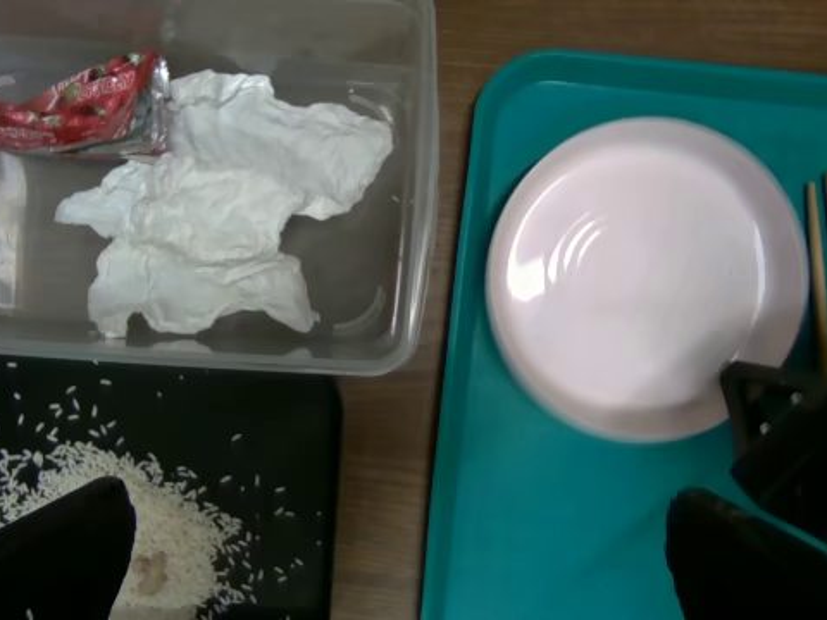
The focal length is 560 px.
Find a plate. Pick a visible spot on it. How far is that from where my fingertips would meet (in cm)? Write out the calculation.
Where the fingertips would meet: at (397, 509), depth ≈ 9.5 cm
Plate: at (648, 264), depth ≈ 34.7 cm
Ahead = object depth - fingertip depth = 34.7 - 9.5 = 25.2 cm
Right of the fingertips ≈ 15.3 cm
Down from the fingertips ≈ -6.3 cm
Total distance = sqrt(ahead^2 + right^2 + down^2) = sqrt(25.2^2 + 15.3^2 + (-6.3)^2) = 30.1 cm
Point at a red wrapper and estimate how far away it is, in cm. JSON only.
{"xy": [97, 114], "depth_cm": 31.7}
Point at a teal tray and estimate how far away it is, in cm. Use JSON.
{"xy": [552, 496], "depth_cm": 34.6}
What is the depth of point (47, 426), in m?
0.347
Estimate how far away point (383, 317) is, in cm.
34.8
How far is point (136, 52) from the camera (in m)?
0.343
